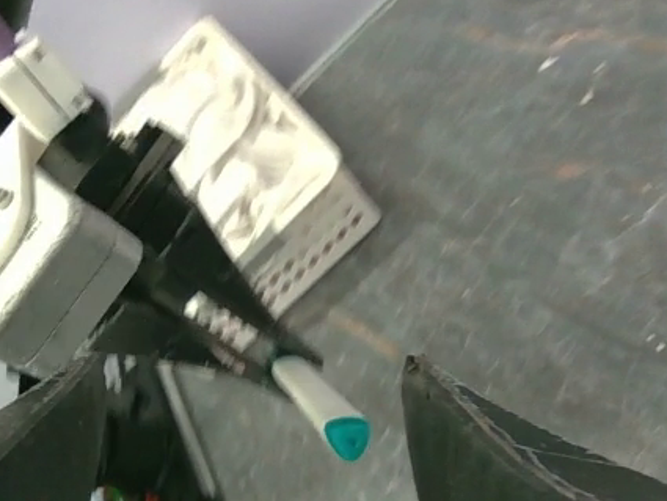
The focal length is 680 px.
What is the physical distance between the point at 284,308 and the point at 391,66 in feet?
0.768

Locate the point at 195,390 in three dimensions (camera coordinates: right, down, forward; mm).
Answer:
(-116, 117, 555)

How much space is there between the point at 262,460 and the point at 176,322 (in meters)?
0.283

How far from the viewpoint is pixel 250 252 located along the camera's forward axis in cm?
47.7

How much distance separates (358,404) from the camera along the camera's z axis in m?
0.469

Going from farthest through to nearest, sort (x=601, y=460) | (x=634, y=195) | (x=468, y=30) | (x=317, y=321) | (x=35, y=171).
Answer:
(x=468, y=30) → (x=317, y=321) → (x=634, y=195) → (x=35, y=171) → (x=601, y=460)

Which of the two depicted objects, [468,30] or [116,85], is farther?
[116,85]

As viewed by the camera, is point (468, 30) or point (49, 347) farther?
point (468, 30)

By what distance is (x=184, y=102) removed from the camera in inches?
22.70

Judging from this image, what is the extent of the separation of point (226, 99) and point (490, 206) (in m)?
0.225

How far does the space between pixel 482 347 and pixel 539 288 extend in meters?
0.051

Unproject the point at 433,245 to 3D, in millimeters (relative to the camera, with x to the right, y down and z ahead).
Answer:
(70, -3, 497)

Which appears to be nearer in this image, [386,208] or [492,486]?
[492,486]

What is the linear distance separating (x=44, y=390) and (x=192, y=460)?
0.433 metres

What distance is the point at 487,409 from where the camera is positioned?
11.3cm

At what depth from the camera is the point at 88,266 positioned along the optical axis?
152mm

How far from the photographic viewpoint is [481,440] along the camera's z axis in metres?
0.099

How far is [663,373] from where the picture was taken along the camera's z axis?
1.250ft

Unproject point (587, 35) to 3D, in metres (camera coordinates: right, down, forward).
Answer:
(0.178, -0.151, 0.511)

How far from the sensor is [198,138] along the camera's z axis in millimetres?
541

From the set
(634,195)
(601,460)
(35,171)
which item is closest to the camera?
(601,460)

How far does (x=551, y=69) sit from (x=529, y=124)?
0.153 feet

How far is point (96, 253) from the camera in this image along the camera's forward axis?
152mm
